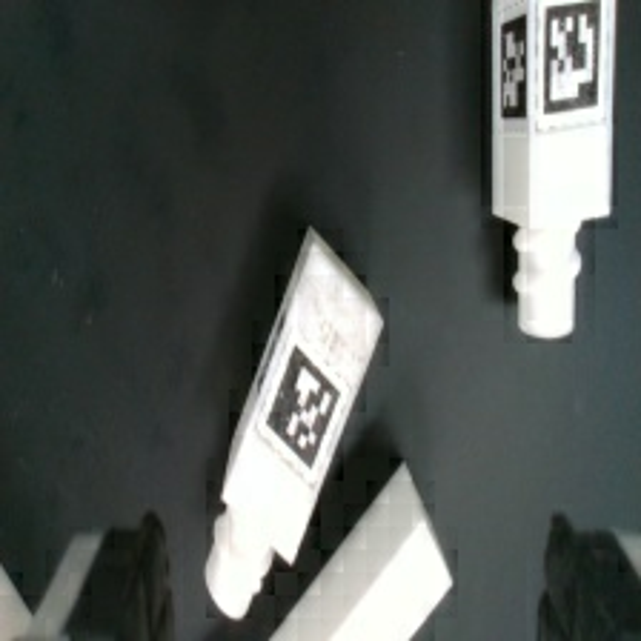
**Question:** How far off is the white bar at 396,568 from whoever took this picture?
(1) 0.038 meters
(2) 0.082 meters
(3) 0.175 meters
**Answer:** (3)

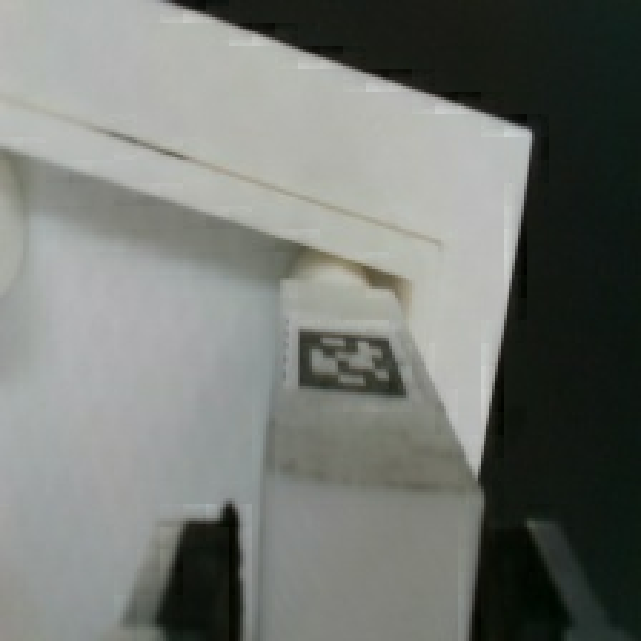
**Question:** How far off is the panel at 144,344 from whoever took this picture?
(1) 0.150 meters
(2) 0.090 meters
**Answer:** (1)

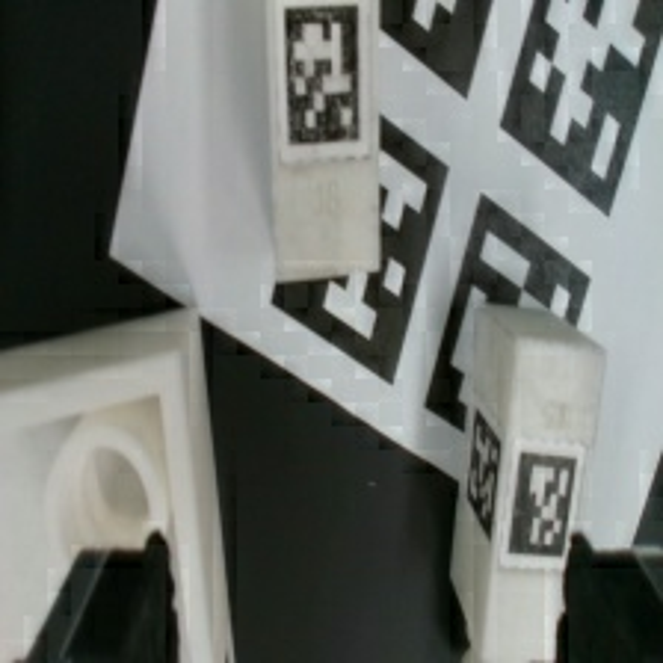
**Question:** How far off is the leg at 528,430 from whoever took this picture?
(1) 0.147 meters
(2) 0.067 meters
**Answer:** (1)

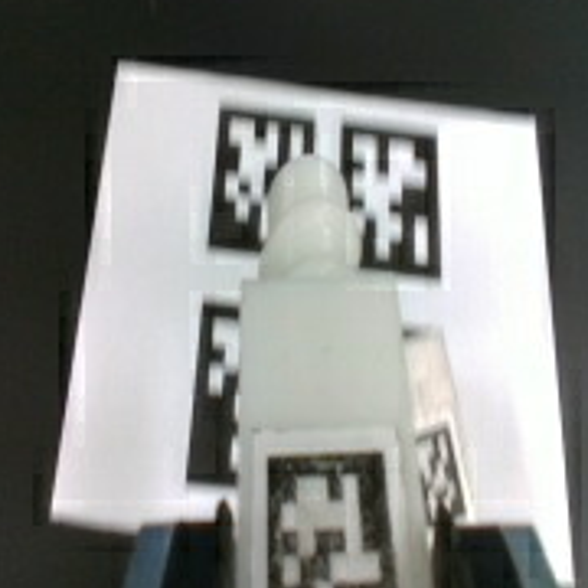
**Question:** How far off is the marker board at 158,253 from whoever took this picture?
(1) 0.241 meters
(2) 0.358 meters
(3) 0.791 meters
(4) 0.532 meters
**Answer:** (1)

